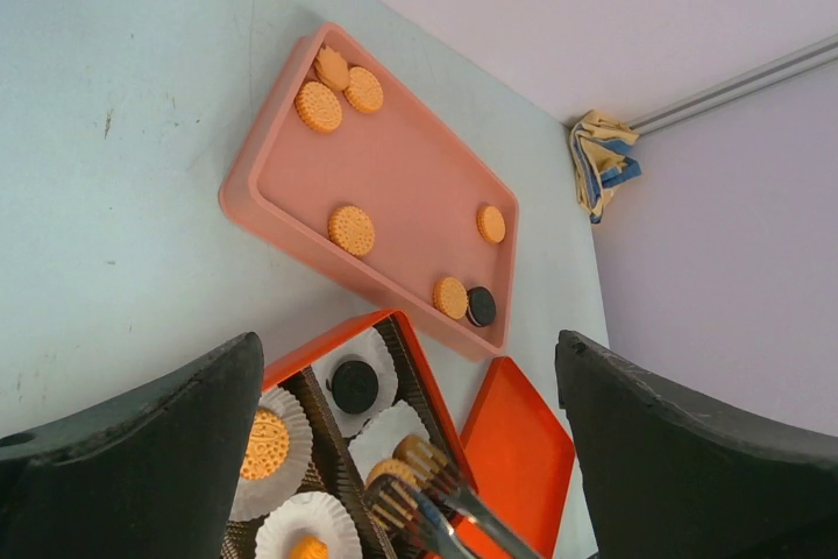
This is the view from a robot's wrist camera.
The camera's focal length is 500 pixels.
the pink tray near <268, 175> left/right of gripper = Left
the pink tray near <268, 175> distance from lens = 421 millimetres
